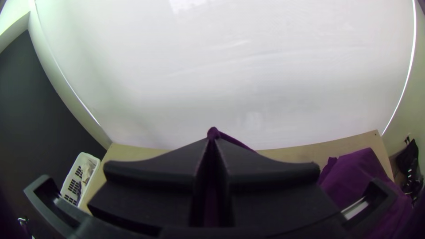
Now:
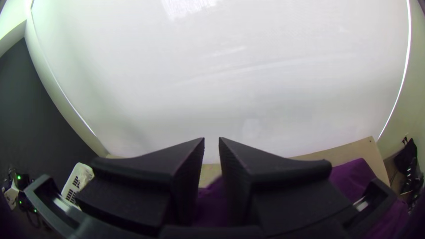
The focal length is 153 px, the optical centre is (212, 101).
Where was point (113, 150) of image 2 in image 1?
[117, 139]
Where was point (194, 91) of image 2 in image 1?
[202, 78]
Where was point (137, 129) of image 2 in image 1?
[142, 117]
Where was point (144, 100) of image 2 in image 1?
[151, 87]
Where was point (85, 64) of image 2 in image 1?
[91, 52]
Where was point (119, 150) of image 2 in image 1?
[123, 139]
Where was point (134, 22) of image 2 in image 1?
[143, 9]
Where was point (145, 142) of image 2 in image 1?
[150, 131]
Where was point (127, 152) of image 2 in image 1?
[131, 141]
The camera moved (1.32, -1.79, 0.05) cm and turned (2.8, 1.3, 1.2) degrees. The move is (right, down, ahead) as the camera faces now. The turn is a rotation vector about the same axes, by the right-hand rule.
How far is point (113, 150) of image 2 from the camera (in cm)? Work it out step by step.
In image 1: (117, 139)
Lens distortion: too large to triangulate
Estimated depth ≈ 91.5 cm
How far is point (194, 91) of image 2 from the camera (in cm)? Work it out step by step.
In image 1: (202, 78)
Lens distortion: small
Without the rotation = (202, 78) rotated by (-2.8, -1.3, -1.2) degrees = (198, 86)
Disparity in y = 86 − 91 = -5 px, too small to triangulate
Estimated depth ≈ 46.0 cm
